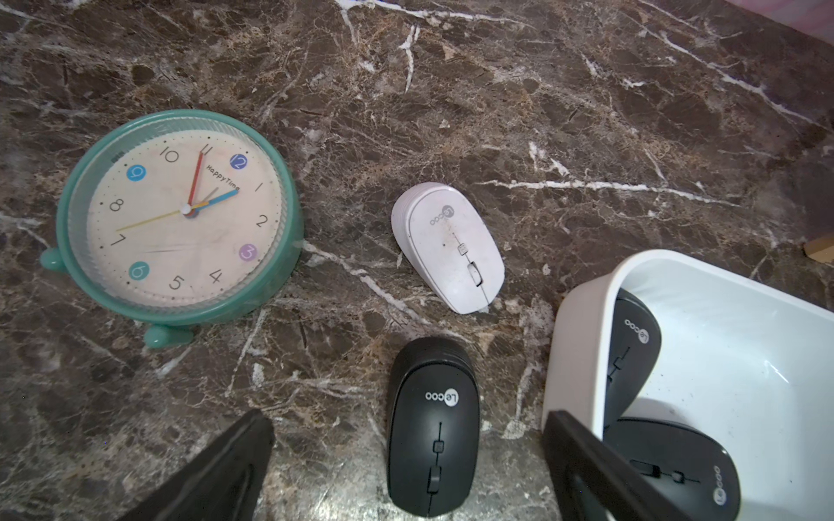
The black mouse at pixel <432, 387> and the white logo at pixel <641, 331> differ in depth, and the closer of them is the black mouse.
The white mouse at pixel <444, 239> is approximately 6 cm in width.
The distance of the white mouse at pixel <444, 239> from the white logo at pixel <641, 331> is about 15 cm.
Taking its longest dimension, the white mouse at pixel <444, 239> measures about 10 cm.
